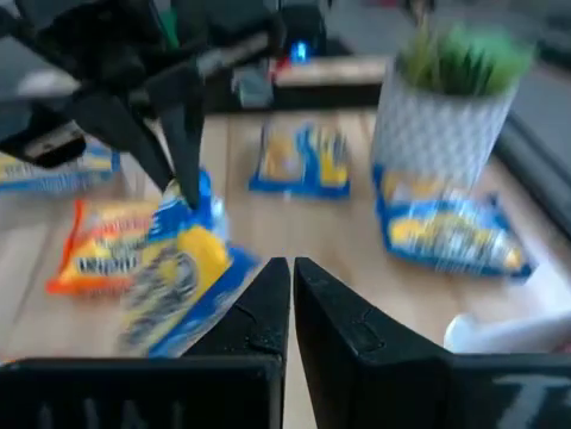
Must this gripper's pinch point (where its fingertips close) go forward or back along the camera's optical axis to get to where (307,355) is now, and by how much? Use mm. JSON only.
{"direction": "back", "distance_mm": 21}

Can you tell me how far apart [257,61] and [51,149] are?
14.7 centimetres

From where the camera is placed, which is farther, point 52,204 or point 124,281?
point 52,204

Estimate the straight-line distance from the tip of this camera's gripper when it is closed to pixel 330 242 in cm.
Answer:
30.3

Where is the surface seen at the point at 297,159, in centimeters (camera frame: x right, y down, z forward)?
(1.4, -6.4, 44.9)

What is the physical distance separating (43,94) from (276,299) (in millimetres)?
680

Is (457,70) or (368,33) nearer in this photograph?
(457,70)

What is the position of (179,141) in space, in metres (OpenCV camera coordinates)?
(-0.060, -0.041, 0.215)

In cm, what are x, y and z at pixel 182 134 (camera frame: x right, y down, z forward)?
(-5.8, -4.5, 21.6)

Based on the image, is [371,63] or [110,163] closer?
[110,163]

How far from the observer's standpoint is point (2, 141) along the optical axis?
0.211 metres

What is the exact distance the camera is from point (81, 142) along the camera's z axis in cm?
25.7

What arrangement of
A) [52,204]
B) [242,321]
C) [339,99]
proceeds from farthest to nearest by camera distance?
[339,99]
[52,204]
[242,321]

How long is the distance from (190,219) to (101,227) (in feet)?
0.672

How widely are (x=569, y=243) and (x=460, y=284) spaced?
137mm

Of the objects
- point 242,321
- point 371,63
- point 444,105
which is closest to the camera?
point 242,321

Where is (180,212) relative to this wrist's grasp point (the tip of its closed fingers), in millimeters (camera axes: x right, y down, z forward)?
(-61, -19, 100)

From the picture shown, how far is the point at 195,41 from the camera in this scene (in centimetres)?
22.3

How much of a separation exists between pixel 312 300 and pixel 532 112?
272.6 centimetres

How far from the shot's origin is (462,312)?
35.3 centimetres

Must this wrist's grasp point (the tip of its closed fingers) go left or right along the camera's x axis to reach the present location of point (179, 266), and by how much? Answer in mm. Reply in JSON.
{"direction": "left", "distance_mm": 58}

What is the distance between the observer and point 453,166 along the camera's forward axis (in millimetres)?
417

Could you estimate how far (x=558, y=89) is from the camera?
2538 millimetres

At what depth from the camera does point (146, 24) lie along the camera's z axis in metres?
0.212

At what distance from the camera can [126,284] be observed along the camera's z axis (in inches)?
13.29

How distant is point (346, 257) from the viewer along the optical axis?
39.4 centimetres

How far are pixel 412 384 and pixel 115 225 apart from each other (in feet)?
1.233
